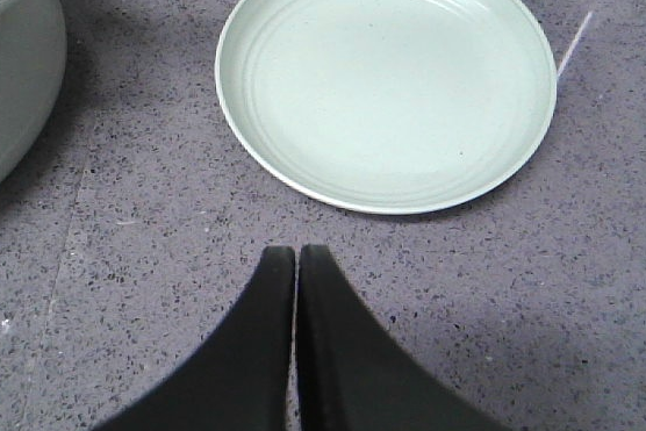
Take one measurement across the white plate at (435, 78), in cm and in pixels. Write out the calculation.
Physical size ≈ 19.3 cm
Edge pixels: (216, 78), (554, 78)
Apparent size = 554 − 216 = 338 px
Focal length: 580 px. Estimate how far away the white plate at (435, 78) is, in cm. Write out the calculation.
Distance = focal length × physical size / apparent size = 580 × 19.3 / 338 = 33.1 cm
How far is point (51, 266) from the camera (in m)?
0.31
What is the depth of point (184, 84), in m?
0.37
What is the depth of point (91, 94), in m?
0.37
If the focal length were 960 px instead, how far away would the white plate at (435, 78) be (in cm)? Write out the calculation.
Distance = focal length × physical size / apparent size = 960 × 19.3 / 338 = 54.8 cm
